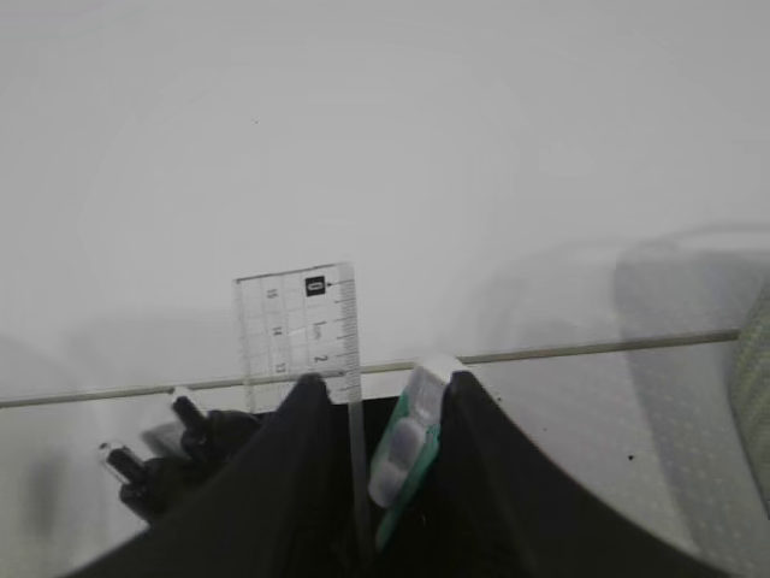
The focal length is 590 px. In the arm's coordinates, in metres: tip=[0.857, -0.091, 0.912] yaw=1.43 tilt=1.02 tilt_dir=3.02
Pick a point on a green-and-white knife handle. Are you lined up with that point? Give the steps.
Green-and-white knife handle: pixel (403, 444)
Where the gripper would land if it went straight down: (382, 451)
Error right in the picture ≈ 0.006 m
Error up in the picture ≈ 0.001 m
Picture right, in the arm's axes = (cos(yaw), sin(yaw)) = (cos(1.43), sin(1.43)) = (0.140, 0.990)
Picture up, in the arm's axes = (-sin(yaw), cos(yaw)) = (-0.990, 0.140)
Move = error right × picture right + error up × picture up = 0.006 × (0.140, 0.990) + 0.001 × (-0.990, 0.140) = (0.000, 0.006) m
New position = tip + move = (0.857, -0.091) + (0.000, 0.006) = (0.857, -0.085) m
Length of the move = √(0.000² + 0.006²) = 0.006 m
Lined up (within 0.02 m)? 0.006 < 0.02, so yes
